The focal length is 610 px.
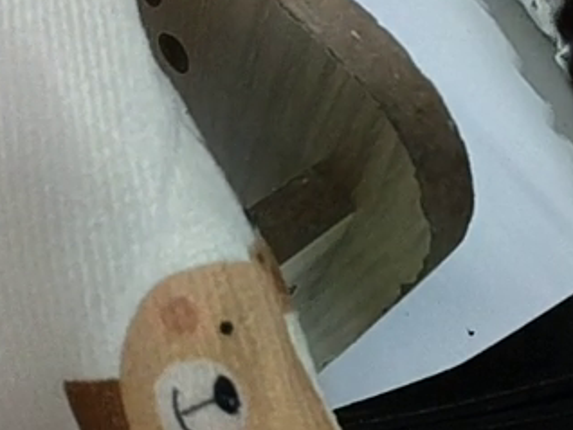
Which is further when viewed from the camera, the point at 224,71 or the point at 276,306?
the point at 224,71

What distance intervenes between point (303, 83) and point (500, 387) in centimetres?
6.4

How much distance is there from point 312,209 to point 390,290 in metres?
0.024

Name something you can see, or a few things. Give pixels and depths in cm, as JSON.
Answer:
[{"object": "footboard", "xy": [327, 92], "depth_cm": 10.2}]

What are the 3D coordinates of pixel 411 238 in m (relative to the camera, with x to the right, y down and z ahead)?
(0.022, 0.004, 0.106)

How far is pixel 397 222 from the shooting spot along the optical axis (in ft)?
0.349

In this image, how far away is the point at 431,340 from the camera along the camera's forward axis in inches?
9.30

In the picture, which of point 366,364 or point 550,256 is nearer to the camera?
point 366,364

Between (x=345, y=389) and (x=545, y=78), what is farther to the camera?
(x=545, y=78)

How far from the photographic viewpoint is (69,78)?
0.203ft

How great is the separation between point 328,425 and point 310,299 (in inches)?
3.51

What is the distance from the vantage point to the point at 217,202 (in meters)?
0.067

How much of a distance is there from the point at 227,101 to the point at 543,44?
26.7 centimetres

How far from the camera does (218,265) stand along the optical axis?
6.3 centimetres

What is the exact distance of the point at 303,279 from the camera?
130 millimetres

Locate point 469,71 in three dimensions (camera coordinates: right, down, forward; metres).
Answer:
(0.095, -0.076, 0.306)

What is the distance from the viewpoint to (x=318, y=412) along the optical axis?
64mm

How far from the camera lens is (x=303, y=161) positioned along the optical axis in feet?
0.395
